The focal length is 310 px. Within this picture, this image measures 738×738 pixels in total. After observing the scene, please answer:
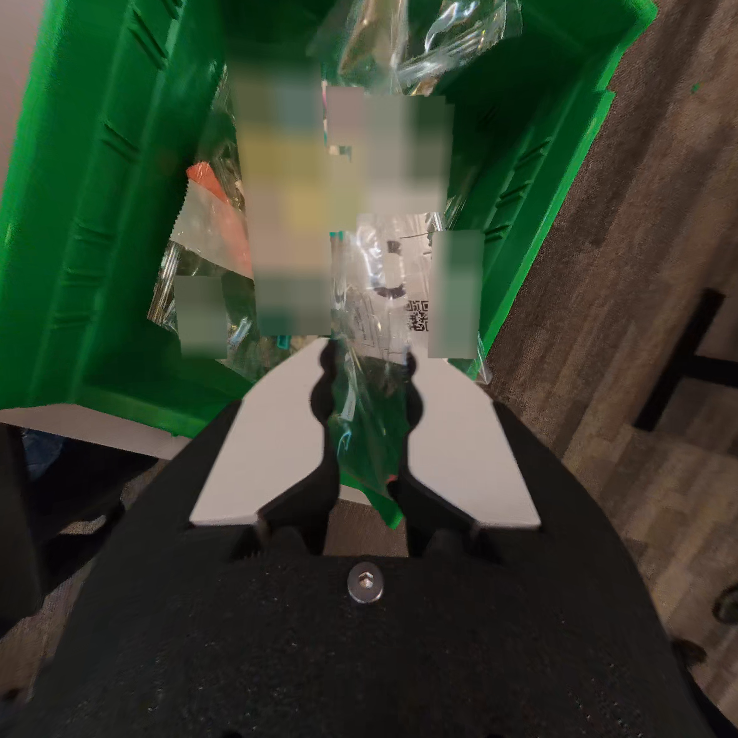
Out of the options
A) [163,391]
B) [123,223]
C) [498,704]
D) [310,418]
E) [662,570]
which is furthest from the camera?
[662,570]

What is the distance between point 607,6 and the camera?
13.7 centimetres

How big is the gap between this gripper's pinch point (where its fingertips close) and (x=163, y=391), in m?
0.165

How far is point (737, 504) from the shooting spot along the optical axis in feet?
4.677

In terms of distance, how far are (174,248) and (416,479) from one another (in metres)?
0.205

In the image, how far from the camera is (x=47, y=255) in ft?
0.455

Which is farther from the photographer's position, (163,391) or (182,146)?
(163,391)

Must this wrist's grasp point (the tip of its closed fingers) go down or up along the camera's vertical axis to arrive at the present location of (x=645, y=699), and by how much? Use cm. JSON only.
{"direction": "down", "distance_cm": 5.3}

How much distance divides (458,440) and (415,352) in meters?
0.045

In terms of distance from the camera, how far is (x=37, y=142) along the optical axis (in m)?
0.118

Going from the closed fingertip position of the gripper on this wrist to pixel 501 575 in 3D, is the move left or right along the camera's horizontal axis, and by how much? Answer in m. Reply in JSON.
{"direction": "right", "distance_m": 0.021}

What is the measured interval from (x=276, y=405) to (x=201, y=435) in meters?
0.020

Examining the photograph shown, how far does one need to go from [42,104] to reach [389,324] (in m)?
0.153

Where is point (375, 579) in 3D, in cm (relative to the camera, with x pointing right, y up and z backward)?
(0.1, -3.5, -5.1)

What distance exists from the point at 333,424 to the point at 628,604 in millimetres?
120

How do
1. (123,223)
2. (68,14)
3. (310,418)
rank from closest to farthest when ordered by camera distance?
(310,418) → (68,14) → (123,223)

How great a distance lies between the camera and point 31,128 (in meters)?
0.115

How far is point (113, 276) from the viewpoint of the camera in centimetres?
17.8

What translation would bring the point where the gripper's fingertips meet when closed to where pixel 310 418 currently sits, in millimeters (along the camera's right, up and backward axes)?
(-17, -24, 57)

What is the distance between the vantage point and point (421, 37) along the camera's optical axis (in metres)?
0.125

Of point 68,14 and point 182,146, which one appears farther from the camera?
point 182,146

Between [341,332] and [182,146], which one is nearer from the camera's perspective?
[341,332]

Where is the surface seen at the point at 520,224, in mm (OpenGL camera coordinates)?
(81, 77, -166)

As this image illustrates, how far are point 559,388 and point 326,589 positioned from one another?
4.327 ft

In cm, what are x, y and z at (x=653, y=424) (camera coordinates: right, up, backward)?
(111.4, -21.9, -121.1)

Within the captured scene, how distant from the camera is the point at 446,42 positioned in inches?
4.46

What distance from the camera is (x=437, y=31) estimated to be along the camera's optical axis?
0.112 meters
